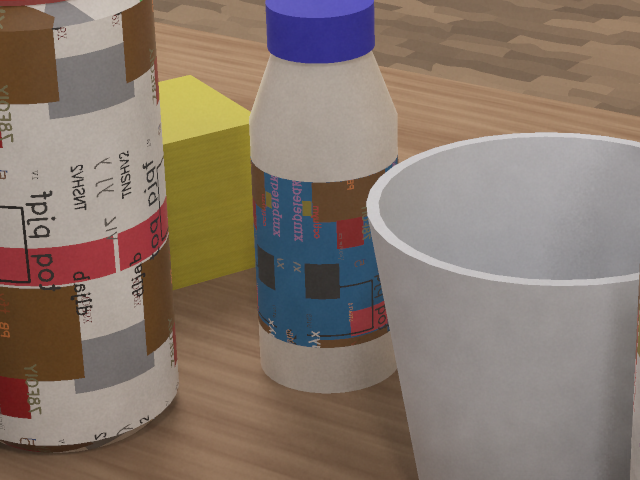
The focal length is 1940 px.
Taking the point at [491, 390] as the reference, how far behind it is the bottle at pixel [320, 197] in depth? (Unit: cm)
8.5 cm
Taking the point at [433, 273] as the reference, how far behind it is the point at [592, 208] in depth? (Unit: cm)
6.9 cm
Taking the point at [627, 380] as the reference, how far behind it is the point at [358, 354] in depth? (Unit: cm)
11.1 cm
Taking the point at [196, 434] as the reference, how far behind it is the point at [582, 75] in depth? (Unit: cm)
281.8 cm
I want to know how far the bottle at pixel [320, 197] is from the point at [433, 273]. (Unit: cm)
9.9 cm
